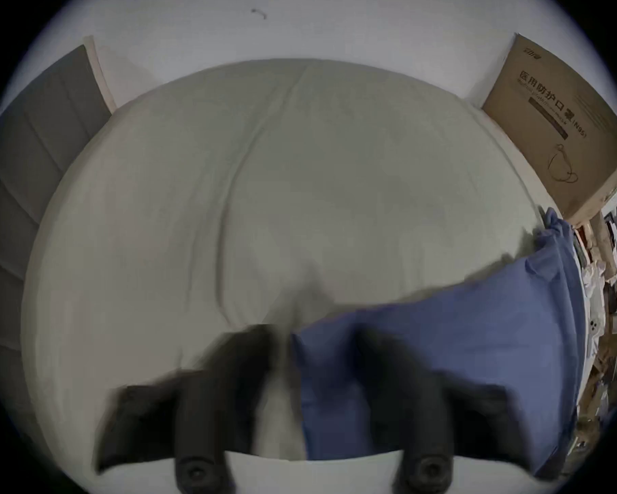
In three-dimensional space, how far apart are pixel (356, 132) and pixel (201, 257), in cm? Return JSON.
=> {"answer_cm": 20.3}
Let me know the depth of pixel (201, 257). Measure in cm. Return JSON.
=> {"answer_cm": 12.2}
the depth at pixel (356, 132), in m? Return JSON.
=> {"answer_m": 0.194}
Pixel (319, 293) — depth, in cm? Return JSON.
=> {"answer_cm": 11.6}
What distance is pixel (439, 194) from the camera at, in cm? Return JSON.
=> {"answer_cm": 16.2}
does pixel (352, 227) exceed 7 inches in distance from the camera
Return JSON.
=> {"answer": false}
